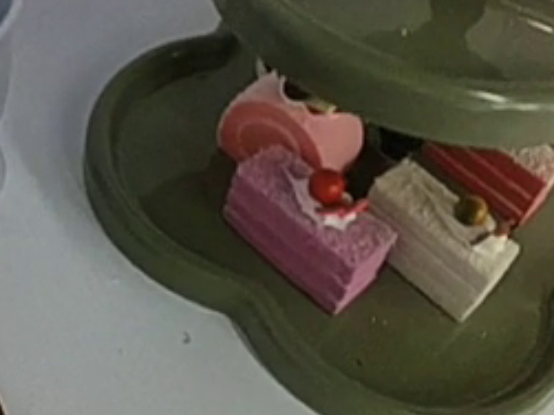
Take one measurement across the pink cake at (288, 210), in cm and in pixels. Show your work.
True size ≈ 7.0 cm
Edges: (238, 167), (371, 280)
Apparent size = √((371 − 238)² + (280 − 167)²) = 175 px
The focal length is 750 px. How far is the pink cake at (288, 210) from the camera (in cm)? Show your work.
Distance = focal length × true size / apparent size = 750 × 7.0 / 175 = 30.0 cm
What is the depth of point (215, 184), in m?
0.337
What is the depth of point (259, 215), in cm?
30.5
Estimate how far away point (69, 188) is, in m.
0.325
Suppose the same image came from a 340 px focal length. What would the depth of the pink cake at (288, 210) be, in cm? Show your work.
Distance = focal length × true size / apparent size = 340 × 7.0 / 175 = 13.6 cm
